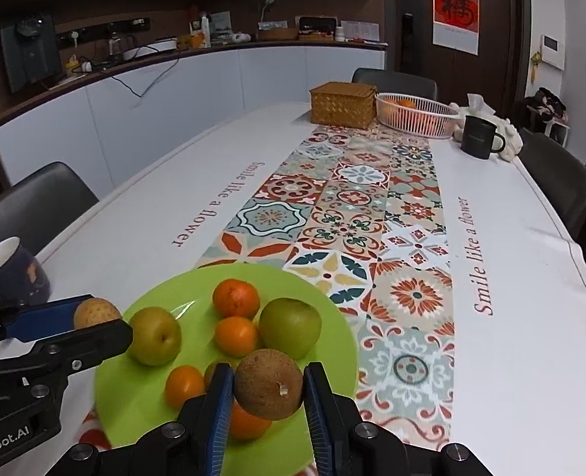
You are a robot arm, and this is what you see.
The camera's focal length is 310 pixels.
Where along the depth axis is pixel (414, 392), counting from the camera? 216 mm.
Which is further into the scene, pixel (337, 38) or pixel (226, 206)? Pixel (337, 38).
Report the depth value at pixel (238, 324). 234 mm.
